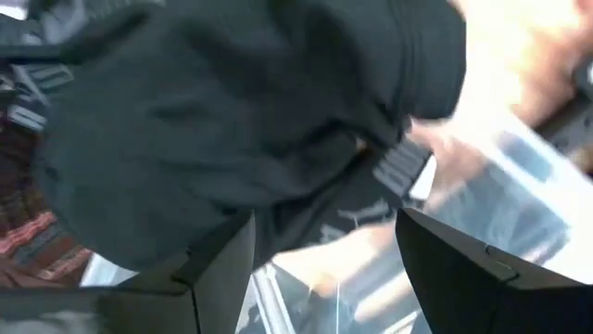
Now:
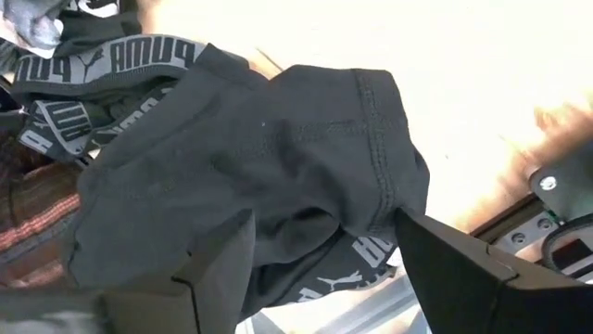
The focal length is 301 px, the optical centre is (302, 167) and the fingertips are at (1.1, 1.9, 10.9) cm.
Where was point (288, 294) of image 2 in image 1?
[308, 234]
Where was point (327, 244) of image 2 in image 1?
[343, 171]
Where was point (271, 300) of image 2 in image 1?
[290, 241]
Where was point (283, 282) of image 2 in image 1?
[302, 219]
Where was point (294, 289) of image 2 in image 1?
[314, 228]
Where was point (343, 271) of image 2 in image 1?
[366, 201]
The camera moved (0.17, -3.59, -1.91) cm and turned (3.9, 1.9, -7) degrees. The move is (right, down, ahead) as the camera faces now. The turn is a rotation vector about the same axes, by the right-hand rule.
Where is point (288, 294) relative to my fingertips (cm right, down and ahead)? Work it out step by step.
Match in image 1: (308, 234)
Lens distortion: small
Corrected for the turn = (308, 234) rotated by (-3.9, -1.9, 7) degrees = (288, 255)
Shift in y = 255 − 294 = -39 px
Pixels from centre = 255 − 167 = 88 px
Depth = (focal length × move down − pixels from centre × move ahead) / shift = (301 × (-3.59) − 88 × (-1.91)) / (-39) = (-1080.59 − (-168.08)) / (-39) = -912.51 / (-39) = 23.4 cm
Right of the camera = (x − centre x) × depth / focal length = (288 − 302) × 23.4 / 301 = -1.1 cm
Down from the camera = (y − centre y) × depth / focal length = (294 − 167) × 23.4 / 301 = 9.9 cm
From the fingertips = (right, down, depth) − fingertips = (-1.1, 9.9, 23.4) − (1.1, 1.9, 10.9) = (-2.2, 8.0, 12.5) cm
Between the fingers? no
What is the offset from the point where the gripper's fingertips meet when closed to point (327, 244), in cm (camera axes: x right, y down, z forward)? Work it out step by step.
Match in image 1: (343, 171)
Lens distortion: small
Corrected for the turn = (343, 171) rotated by (-3.9, -1.9, 7) degrees = (331, 196)
Shift in y = 196 − 244 = -48 px
Pixels from centre = 196 − 167 = 29 px
Depth = (focal length × move down − pixels from centre × move ahead) / shift = (301 × (-3.59) − 29 × (-1.91)) / (-48) = (-1080.59 − (-55.39)) / (-48) = -1025.2 / (-48) = 21.4 cm
Right of the camera = (x − centre x) × depth / focal length = (327 − 302) × 21.4 / 301 = 1.8 cm
Down from the camera = (y − centre y) × depth / focal length = (244 − 167) × 21.4 / 301 = 5.5 cm
From the fingertips = (right, down, depth) − fingertips = (1.8, 5.5, 21.4) − (1.1, 1.9, 10.9) = (0.7, 3.6, 10.5) cm
Between the fingers? no
